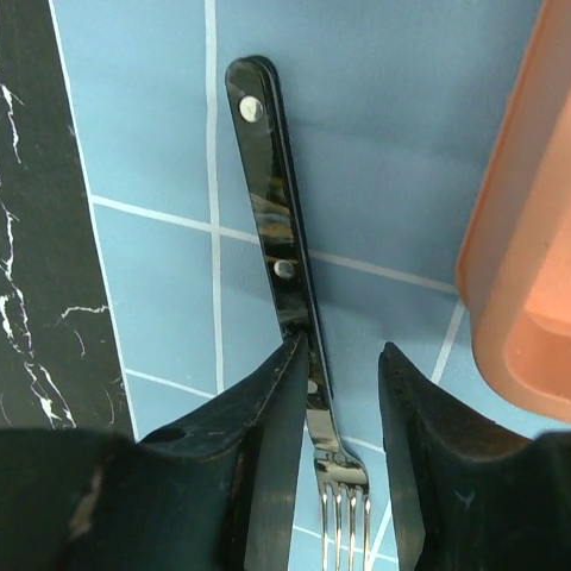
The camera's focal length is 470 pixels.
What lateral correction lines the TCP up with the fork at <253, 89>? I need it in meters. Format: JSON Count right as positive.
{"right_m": -0.021}
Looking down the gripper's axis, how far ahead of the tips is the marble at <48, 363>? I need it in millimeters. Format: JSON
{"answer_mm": 31}
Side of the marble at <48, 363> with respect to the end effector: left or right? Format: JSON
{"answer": "left"}
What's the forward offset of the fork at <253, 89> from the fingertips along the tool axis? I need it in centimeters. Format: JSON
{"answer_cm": 3.0}
